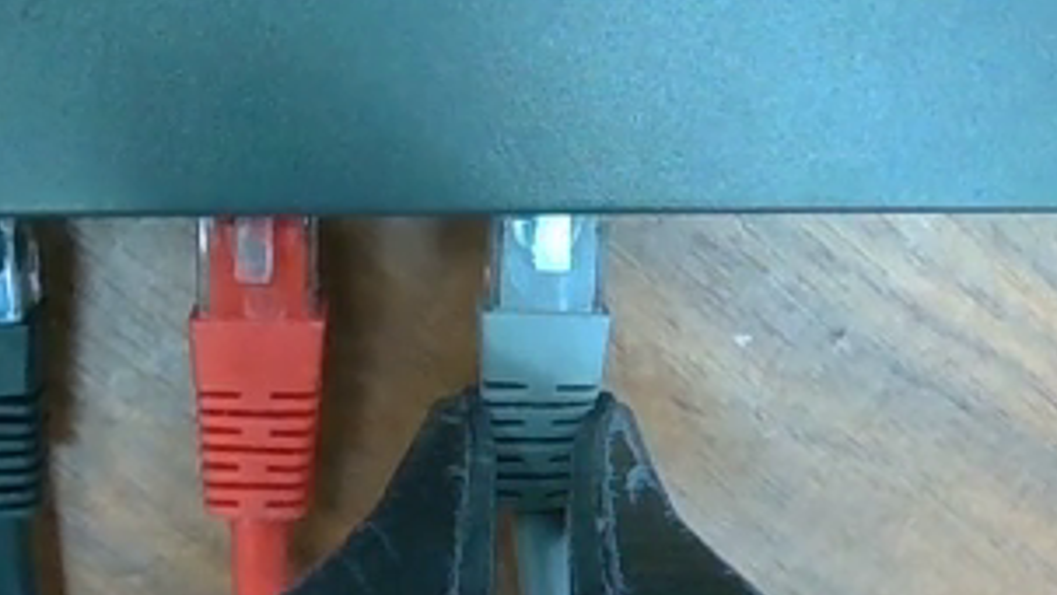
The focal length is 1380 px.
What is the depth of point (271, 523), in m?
0.148
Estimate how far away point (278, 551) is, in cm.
15.1
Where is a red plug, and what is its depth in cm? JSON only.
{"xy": [257, 327], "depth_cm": 13.9}
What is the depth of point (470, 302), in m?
0.155
